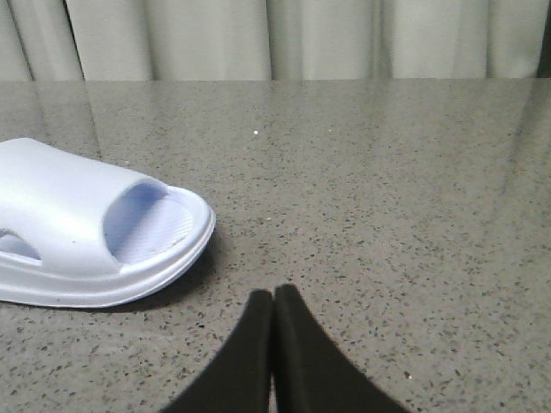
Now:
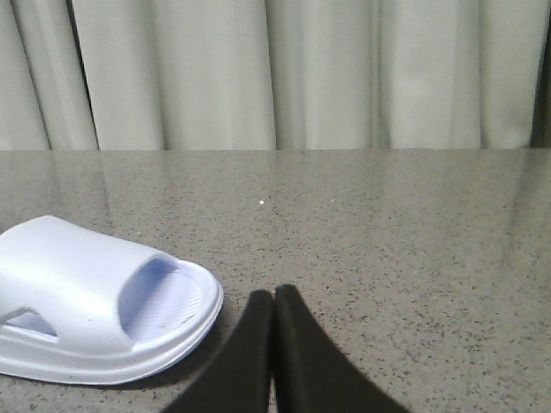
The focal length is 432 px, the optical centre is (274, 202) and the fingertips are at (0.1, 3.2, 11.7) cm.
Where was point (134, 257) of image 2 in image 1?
[119, 181]
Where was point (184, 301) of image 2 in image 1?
[174, 226]
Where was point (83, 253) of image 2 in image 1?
[64, 175]
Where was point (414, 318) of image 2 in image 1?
[412, 243]
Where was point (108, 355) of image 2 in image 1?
[95, 278]
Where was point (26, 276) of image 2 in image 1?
[3, 197]
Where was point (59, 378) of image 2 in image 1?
[46, 301]
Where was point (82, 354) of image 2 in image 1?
[68, 277]
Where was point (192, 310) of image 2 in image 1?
[183, 234]
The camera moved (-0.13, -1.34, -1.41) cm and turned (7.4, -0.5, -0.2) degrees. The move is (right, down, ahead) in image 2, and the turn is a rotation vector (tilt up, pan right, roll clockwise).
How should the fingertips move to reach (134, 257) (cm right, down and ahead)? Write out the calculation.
Same point in image 1: (119, 181)
Lens distortion: small
With the camera's turn undone = (119, 181) rotated by (-7.4, 0.5, 0.2) degrees = (123, 236)
Parallax in y = 236 - 257 = -21 px
Pixels from centre = 236 - 202 = 34 px
Depth = (focal length * move down - pixels from centre * move ahead) / parallax = (432 * (-1.34) - 34 * (-1.41)) / (-21) = (-578.88 - (-47.94)) / (-21) = -530.94 / (-21) = 25.3 cm
Right of the camera = (x - centre x) * depth / focal length = (134 - 274) * 25.3 / 432 = -8.2 cm
Down from the camera = (y - centre y) * depth / focal length = (257 - 202) * 25.3 / 432 = 3.2 cm
Offset = (right, down, depth) - fingertips = (-8.2, 3.2, 25.3) - (0.1, 3.2, 11.7) = (-8.3, 0.0, 13.6) cm
Between the fingers? no
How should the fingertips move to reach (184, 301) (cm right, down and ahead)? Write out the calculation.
Same point in image 1: (174, 226)
Lens distortion: small
With the camera's turn undone = (174, 226) rotated by (-7.4, 0.5, 0.2) degrees = (176, 282)
Parallax in y = 282 - 301 = -19 px
Pixels from centre = 282 - 202 = 80 px
Depth = (focal length * move down - pixels from centre * move ahead) / parallax = (432 * (-1.34) - 80 * (-1.41)) / (-19) = (-578.88 - (-112.8)) / (-19) = -466.08 / (-19) = 24.5 cm
Right of the camera = (x - centre x) * depth / focal length = (184 - 274) * 24.5 / 432 = -5.1 cm
Down from the camera = (y - centre y) * depth / focal length = (301 - 202) * 24.5 / 432 = 5.6 cm
Offset = (right, down, depth) - fingertips = (-5.1, 5.6, 24.5) - (0.1, 3.2, 11.7) = (-5.2, 2.4, 12.8) cm
Between the fingers? no
